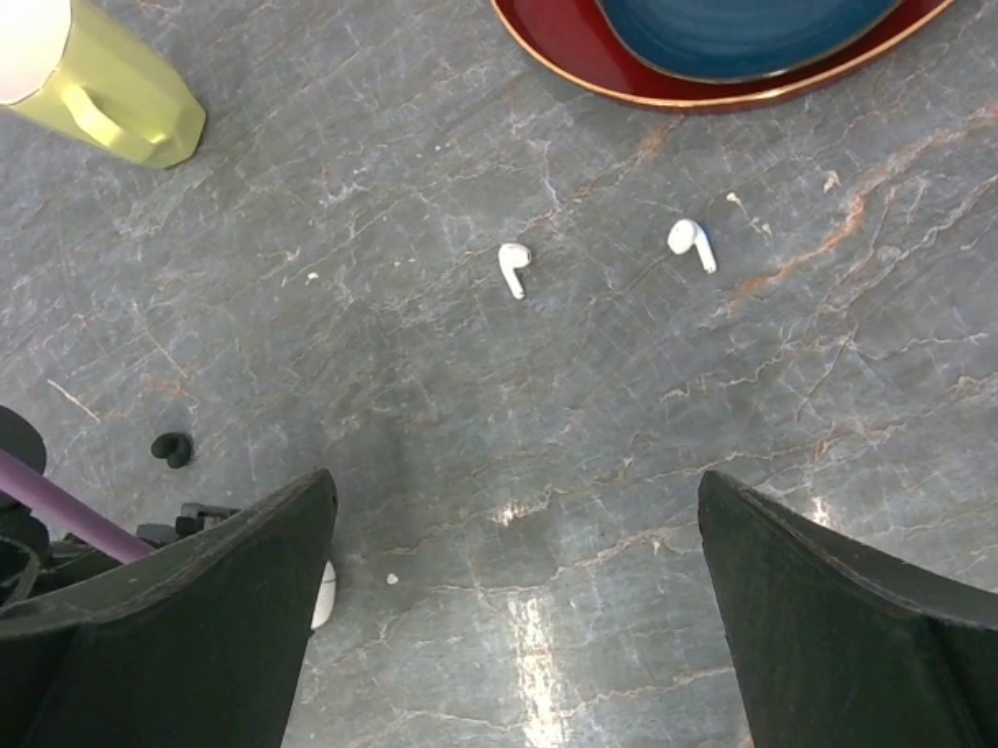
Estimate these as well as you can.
How big is the sideways gap from the hand to the black earbud, and which way?
Answer:
left: 23.9 cm
What forward advance puts the fingertips level with the black earbud?
Answer:
18.0 cm
